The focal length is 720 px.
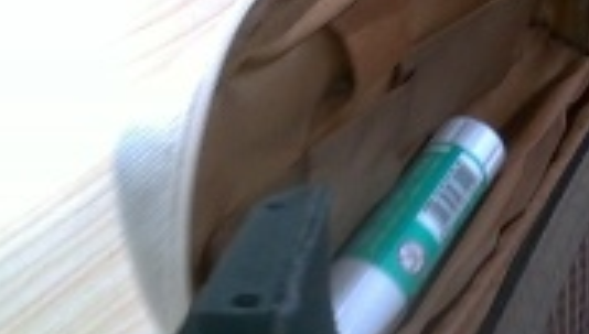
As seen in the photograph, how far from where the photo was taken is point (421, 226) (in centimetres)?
20.2

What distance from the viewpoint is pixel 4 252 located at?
0.23 m

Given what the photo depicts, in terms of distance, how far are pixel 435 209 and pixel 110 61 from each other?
0.489ft

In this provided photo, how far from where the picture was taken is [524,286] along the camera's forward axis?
0.16 m

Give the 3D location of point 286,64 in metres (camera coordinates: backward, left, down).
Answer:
(-0.151, 0.001, -0.021)

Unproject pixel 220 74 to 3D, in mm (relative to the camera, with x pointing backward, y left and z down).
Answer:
(-132, 13, -16)

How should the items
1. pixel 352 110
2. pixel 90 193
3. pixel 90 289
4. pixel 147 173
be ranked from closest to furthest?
pixel 147 173, pixel 352 110, pixel 90 289, pixel 90 193

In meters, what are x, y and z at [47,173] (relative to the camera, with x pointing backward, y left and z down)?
(-0.255, 0.081, 0.003)

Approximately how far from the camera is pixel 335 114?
0.17 metres

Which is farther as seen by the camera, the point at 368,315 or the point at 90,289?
the point at 90,289

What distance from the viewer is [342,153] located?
186 mm

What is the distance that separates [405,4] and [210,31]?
143 mm

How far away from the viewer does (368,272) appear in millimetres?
190

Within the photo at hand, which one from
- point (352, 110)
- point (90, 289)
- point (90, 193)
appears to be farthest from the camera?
point (90, 193)

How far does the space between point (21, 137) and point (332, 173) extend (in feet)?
0.43

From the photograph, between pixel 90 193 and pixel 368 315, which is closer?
pixel 368 315

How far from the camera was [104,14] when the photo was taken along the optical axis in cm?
31.1

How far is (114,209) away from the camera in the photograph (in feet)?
0.80

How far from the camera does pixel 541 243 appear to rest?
16.7 centimetres

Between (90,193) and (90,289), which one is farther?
(90,193)

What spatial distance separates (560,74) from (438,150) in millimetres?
87

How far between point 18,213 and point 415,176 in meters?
0.13

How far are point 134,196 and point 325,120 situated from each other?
0.05 meters
